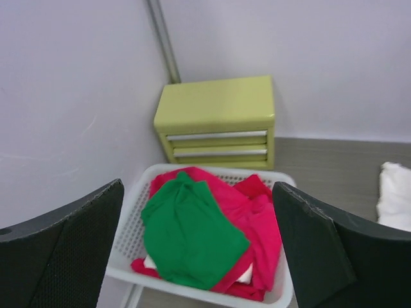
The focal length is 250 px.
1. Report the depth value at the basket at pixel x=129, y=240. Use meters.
about 0.533 meters
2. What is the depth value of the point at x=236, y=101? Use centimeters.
about 57.2 centimeters
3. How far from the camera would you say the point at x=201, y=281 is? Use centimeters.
about 43.2 centimeters
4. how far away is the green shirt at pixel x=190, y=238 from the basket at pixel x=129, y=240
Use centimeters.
about 15.0 centimeters
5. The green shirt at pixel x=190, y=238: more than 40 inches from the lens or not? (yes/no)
no
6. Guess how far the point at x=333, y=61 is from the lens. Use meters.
about 0.569 meters
